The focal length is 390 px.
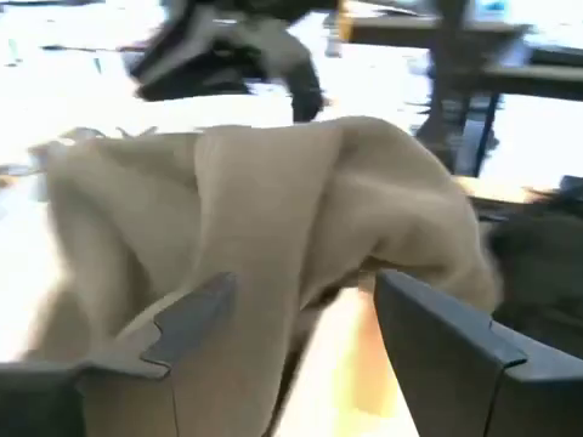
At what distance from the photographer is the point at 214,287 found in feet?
0.295

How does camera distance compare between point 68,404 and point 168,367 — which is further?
point 168,367

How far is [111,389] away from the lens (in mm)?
39

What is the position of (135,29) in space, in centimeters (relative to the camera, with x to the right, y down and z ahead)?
(-94.1, -113.5, 229.9)

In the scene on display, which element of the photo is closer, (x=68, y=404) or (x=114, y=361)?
(x=68, y=404)

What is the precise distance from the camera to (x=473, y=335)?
6.8cm

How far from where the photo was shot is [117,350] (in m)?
0.061

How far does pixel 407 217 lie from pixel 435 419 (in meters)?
0.083

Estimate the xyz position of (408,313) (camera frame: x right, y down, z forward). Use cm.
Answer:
(2.5, 2.0, 8.5)

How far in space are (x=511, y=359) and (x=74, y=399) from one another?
0.059 m

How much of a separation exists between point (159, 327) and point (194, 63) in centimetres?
19.9

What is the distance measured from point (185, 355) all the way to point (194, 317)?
0.041 feet

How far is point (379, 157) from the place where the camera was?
160 mm

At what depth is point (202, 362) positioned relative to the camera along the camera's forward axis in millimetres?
69

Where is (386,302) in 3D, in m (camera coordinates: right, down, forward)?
(0.023, 0.020, 0.097)

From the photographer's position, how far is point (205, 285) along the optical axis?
0.092 meters

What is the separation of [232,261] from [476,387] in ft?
0.309

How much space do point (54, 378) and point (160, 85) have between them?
0.233 meters

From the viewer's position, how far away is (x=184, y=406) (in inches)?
2.39

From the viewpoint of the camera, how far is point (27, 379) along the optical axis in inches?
1.32
